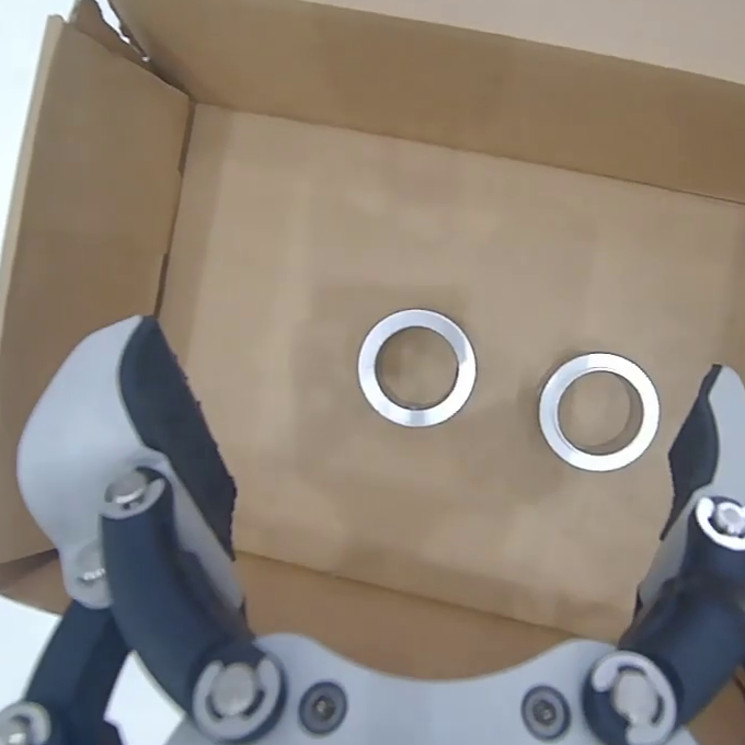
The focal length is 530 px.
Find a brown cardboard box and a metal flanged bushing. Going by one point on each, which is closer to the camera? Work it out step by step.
Brown cardboard box: at (564, 57), depth ~ 16.8 cm
Metal flanged bushing: at (413, 318), depth ~ 22.0 cm
Depths: 16.8 < 22.0
Answer: brown cardboard box
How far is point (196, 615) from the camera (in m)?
0.07
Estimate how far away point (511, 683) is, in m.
0.06
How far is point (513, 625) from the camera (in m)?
0.23
